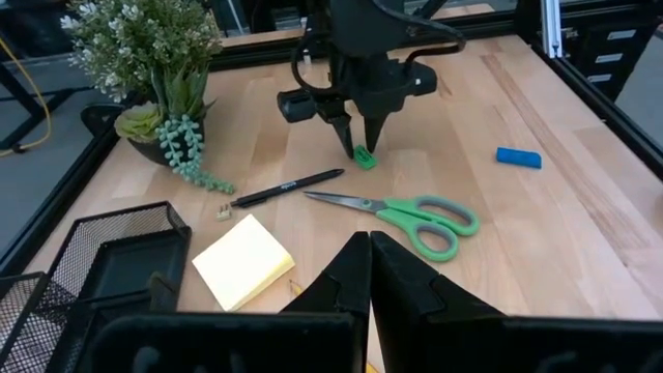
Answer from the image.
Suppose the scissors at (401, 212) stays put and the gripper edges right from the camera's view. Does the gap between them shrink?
Yes

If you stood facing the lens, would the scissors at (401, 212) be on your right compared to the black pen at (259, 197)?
No

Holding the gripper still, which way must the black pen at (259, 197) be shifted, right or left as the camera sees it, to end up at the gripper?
Right

